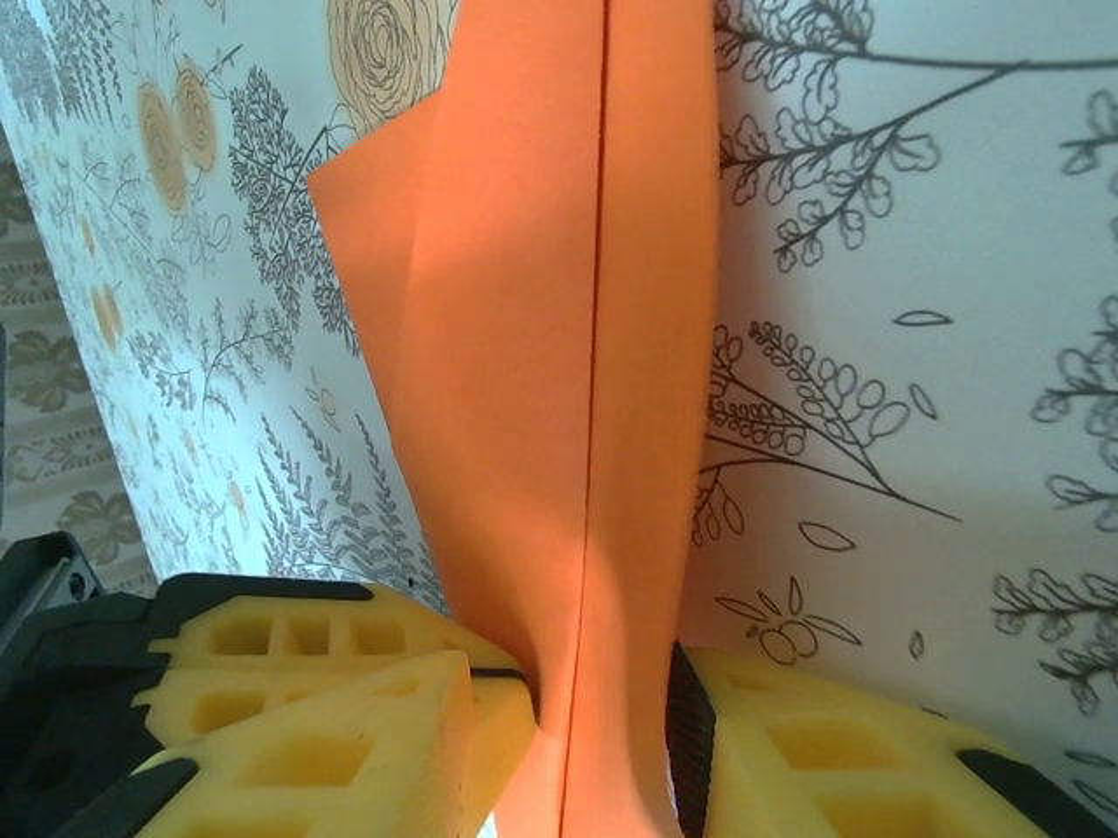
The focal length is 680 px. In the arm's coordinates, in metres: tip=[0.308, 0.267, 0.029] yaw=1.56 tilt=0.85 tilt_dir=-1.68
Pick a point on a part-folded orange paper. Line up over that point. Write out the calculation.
Part-folded orange paper: pixel (521, 227)
Going straight down, the gripper lands at: (633, 638)
Gap right in the image ≈ -0.022 m
Gap up in the image ≈ 0.058 m
Image right, in the arm's axes = (cos(yaw), sin(yaw)) = (cos(1.56), sin(1.56)) = (0.011, 1.000)
Image up, in the arm's axes = (-sin(yaw), cos(yaw)) = (-1.000, 0.011)
Move = gap right × image right + gap up × image up = -0.022 × (0.011, 1.000) + 0.058 × (-1.000, 0.011) = (-0.058, -0.021) m
Goal = tip + move = (0.308, 0.267) + (-0.058, -0.021) = (0.250, 0.246) m
Length of the move = √((-0.058)² + (-0.021)²) = 0.062 m
Lined up before the move (within 0.02 m)? 0.062 ≥ 0.02, so no
